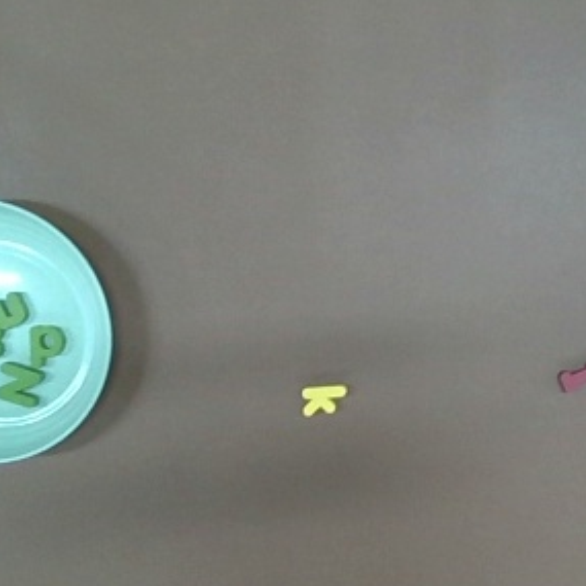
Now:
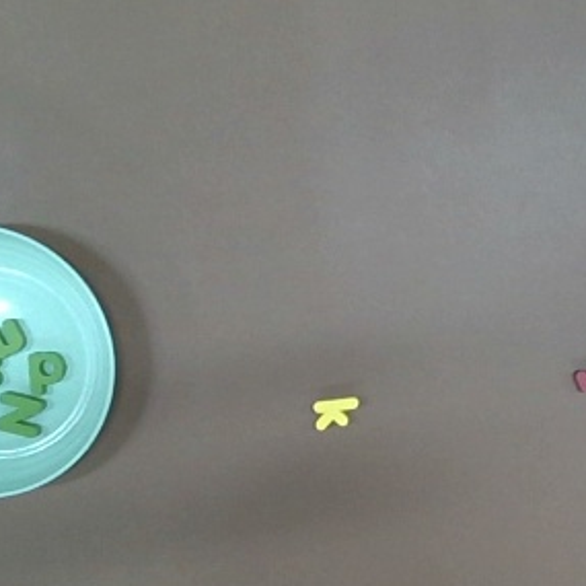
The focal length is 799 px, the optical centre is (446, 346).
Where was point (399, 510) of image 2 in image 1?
[381, 499]
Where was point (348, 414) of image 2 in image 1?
[335, 401]
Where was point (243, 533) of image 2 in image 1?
[229, 512]
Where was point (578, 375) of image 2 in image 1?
[563, 375]
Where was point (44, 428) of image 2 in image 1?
[41, 399]
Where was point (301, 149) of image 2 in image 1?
[302, 140]
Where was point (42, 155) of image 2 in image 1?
[51, 134]
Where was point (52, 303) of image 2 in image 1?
[54, 278]
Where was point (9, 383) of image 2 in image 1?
[10, 354]
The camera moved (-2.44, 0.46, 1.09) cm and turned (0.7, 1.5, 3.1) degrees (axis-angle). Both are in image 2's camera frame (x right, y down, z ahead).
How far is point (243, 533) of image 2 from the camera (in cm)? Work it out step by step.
In image 1: (229, 512)
Lens distortion: small
Without the rotation = (229, 512) rotated by (-0.7, -1.5, -3.1) degrees = (215, 536)
Shift in x = 215 - 243 = -28 px
Pixels from centre = 215 - 446 = -231 px
Depth = (focal length × move right - pixels from centre × move ahead) / shift = (799 × (-2.44) - (-231) × 1.09) / (-28) = (-1949.56 - (-251.79)) / (-28) = -1697.77 / (-28) = 60.6 cm
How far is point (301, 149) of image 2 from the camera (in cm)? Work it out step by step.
In image 1: (302, 140)
Lens distortion: small
Without the rotation = (302, 140) rotated by (-0.7, -1.5, -3.1) degrees = (270, 158)
Shift in x = 270 - 301 = -31 px
Pixels from centre = 270 - 446 = -176 px
Depth = (focal length × move right - pixels from centre × move ahead) / shift = (799 × (-2.44) - (-176) × 1.09) / (-31) = (-1949.56 - (-191.84)) / (-31) = -1757.72 / (-31) = 56.7 cm
